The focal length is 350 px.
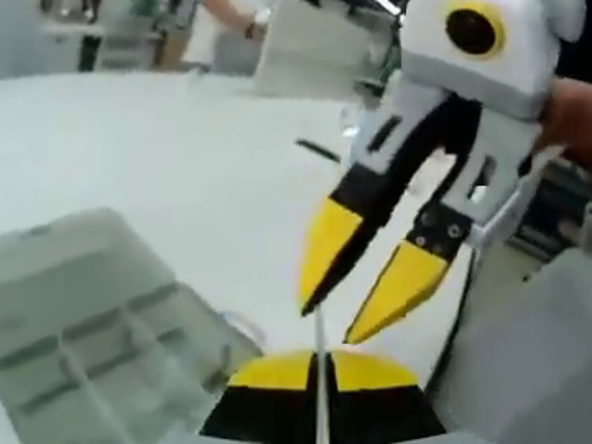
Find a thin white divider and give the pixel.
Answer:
[323,413]

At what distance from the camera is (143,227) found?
366 millimetres

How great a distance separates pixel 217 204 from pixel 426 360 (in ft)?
1.042

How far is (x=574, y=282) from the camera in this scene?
22.2 centimetres

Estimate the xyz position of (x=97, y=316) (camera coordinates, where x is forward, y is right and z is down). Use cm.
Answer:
(20.3, -13.4, 6.5)

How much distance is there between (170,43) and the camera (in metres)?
3.517

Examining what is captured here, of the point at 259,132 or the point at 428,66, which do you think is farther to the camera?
the point at 259,132

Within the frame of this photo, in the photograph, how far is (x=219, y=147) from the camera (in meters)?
0.643

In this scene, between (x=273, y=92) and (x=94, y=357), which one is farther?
(x=273, y=92)

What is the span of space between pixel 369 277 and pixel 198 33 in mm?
1382

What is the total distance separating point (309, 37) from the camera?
1.172 m

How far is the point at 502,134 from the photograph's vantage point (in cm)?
13.8

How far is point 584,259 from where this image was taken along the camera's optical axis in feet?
0.747

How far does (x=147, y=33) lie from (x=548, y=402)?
3347 millimetres

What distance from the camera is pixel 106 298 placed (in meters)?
0.226

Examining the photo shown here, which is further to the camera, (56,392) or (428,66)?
(56,392)

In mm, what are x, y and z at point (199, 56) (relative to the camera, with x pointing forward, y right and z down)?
(1361, -428, -710)

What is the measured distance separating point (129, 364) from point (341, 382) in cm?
20.0
